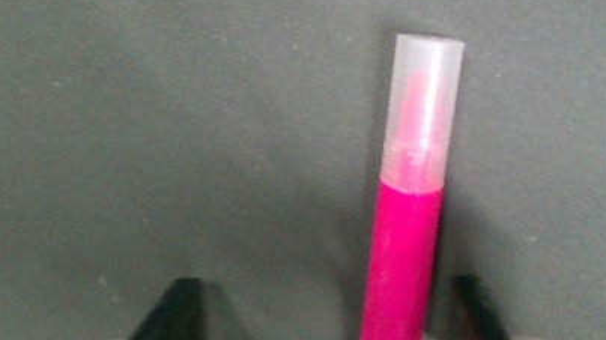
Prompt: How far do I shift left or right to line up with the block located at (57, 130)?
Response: no block in view

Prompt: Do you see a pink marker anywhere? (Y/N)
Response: Y

